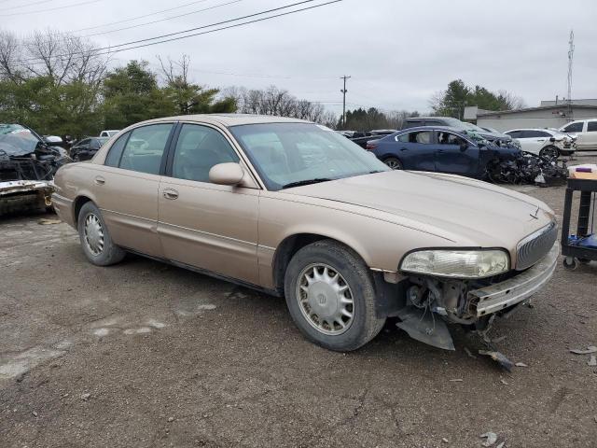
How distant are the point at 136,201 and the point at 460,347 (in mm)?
2925

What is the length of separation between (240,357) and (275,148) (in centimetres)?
161

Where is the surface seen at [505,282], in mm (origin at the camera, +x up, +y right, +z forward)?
(-344, 1218, 2822)

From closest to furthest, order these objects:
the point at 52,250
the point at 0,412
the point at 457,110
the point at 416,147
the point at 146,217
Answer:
the point at 0,412, the point at 146,217, the point at 52,250, the point at 416,147, the point at 457,110

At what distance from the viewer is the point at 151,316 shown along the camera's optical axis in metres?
3.76

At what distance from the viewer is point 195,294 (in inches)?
165

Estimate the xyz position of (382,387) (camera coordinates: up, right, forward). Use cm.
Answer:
(-93, 48, 272)

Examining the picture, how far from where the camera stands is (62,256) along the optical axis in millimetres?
5555

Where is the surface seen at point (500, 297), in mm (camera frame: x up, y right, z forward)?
(-413, 1138, 2699)

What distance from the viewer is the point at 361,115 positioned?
246ft

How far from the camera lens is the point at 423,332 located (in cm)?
281

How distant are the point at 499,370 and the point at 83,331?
2.85m

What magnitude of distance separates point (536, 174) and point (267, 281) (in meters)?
11.1

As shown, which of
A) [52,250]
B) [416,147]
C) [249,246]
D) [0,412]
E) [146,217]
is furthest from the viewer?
[416,147]

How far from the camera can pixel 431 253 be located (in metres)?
2.59

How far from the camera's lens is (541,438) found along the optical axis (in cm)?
229

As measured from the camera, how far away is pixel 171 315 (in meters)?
3.79

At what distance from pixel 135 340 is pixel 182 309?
0.58 meters

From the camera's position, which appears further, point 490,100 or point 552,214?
point 490,100

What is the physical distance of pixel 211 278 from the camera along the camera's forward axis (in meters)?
4.58

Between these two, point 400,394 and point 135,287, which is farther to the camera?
point 135,287

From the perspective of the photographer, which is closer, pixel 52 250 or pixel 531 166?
pixel 52 250

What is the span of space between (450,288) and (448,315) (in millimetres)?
157
